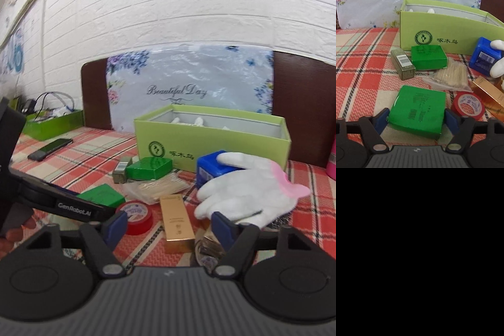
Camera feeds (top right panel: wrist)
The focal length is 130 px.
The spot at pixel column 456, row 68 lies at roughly 222 mm from the camera.
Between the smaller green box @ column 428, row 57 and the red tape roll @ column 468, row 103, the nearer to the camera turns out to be the red tape roll.
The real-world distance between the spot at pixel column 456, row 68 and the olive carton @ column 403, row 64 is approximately 96 mm.
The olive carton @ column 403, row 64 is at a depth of 197 mm.
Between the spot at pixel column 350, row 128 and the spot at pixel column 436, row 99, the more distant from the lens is the spot at pixel column 436, row 99.
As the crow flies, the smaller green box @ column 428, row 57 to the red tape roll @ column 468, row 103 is 99 mm.
